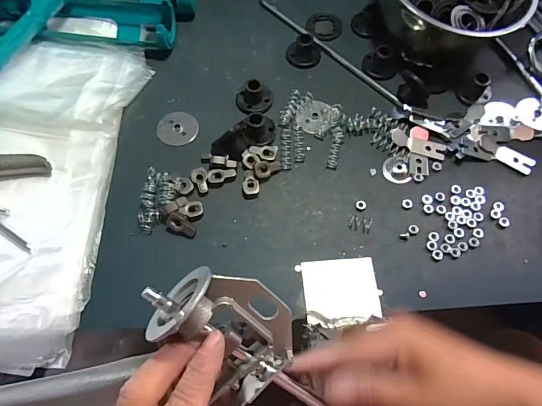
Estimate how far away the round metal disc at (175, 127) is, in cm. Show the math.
Opposite edges: (156, 129), (199, 129)
Actual size ≈ 5.0 cm
Size in the image = 199 − 156 = 43 px
Focal length ≈ 380 px
Distance = focal length × actual size ÷ size in the image = 380 × 5.0 ÷ 43 = 44.2 cm
